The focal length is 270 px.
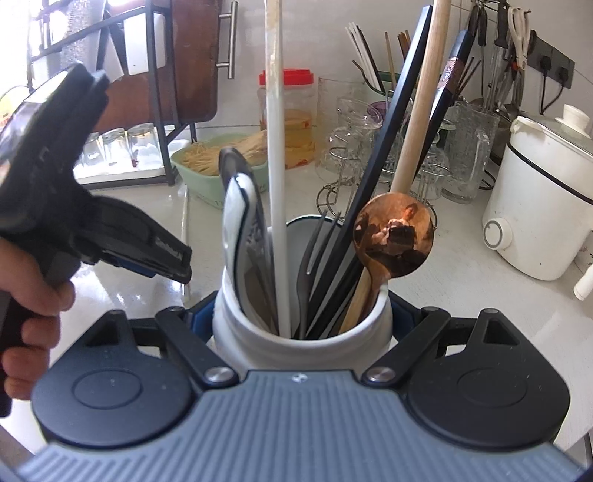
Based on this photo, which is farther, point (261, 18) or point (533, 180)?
point (261, 18)

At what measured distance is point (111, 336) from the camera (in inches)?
2.71

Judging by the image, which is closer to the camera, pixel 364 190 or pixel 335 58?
pixel 364 190

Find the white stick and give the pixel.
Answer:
[276, 178]

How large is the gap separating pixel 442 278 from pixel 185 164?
379mm

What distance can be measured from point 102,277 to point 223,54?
41.1 centimetres

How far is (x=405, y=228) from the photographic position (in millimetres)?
85

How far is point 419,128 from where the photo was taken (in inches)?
3.27

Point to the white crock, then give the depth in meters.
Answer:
(302, 354), 0.080 meters

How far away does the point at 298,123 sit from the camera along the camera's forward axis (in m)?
0.444

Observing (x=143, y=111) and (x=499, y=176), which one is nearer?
(x=499, y=176)

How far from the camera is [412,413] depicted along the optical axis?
0.042 m

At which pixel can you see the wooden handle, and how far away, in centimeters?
(420, 122), 8.3 centimeters

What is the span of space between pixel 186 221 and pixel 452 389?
35.4cm

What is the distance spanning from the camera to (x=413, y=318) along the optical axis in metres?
0.093

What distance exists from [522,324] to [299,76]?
472 millimetres

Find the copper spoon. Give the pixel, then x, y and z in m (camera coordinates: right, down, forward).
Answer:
(393, 234), at (0.031, 0.002, 0.086)

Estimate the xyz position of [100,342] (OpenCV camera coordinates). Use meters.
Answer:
(-0.062, 0.035, 0.064)

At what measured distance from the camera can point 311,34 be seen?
1.386 feet

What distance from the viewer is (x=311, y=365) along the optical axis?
0.267 feet

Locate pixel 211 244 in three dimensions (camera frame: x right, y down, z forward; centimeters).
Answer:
(-10.5, 1.9, 31.6)
